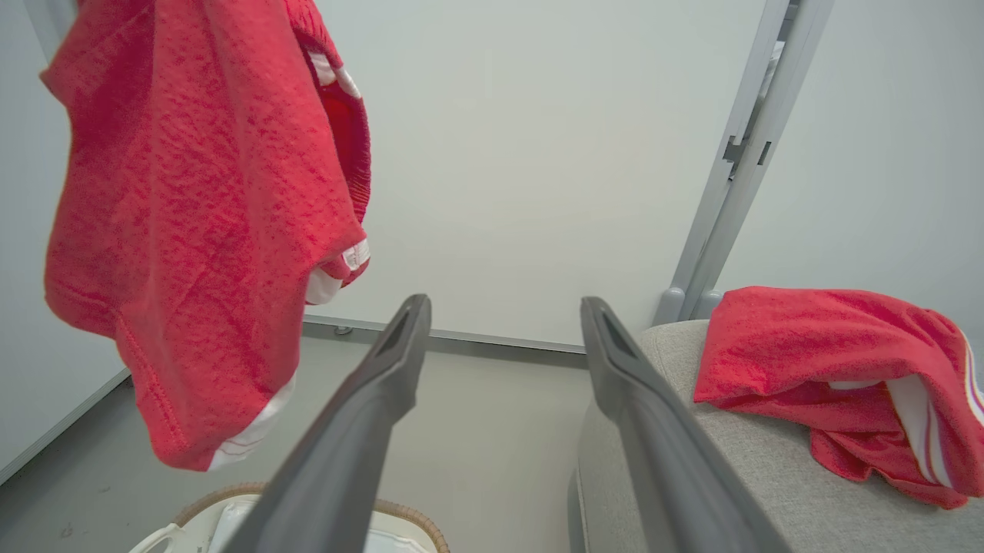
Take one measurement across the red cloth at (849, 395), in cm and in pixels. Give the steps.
Actual size ≈ 12.4 cm
Opposite edges: (828, 469), (880, 295)
Size in pixels = √((880 - 828)² + (469 - 295)²) = 182 px
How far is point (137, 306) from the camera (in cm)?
17.1
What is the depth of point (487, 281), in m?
0.709
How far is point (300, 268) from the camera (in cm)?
14.3
